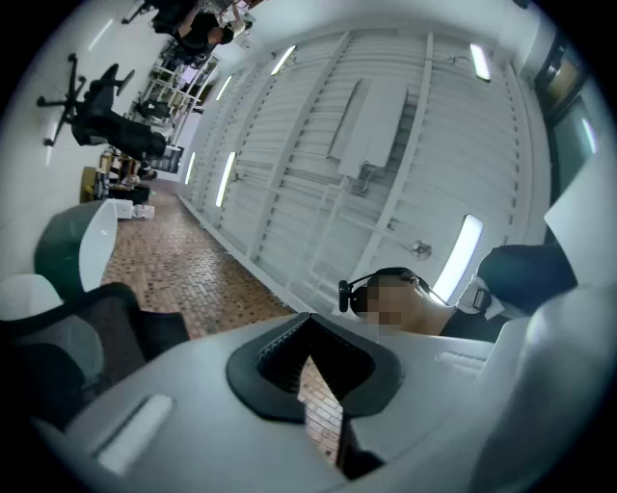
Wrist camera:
Input: I'm wondering how far pixel (304, 261) is from pixel (200, 130). (in metres)
Output: 5.03 meters
Input: I'm wondering how far pixel (320, 228) is from pixel (321, 292). (in metres)
Output: 0.87 meters
Input: I'm wondering how far pixel (320, 139) is from pixel (348, 162). (in metres)
Output: 0.95 meters
Input: Ranking pixel (304, 261) and pixel (200, 130) by distance from the camera, which comes out farther?
Output: pixel (200, 130)
Input: When you look at this picture and think about how far things are from the camera, which would you say is nearer, pixel (269, 272) or pixel (321, 292)?
Output: pixel (321, 292)
Input: Taking pixel (348, 162) as the closer one, how much farther is pixel (320, 139)? (in metres)
Output: 0.53 meters
Input: If I'm looking through this camera, how far away is pixel (320, 228)? (in metres)
Output: 2.05 meters
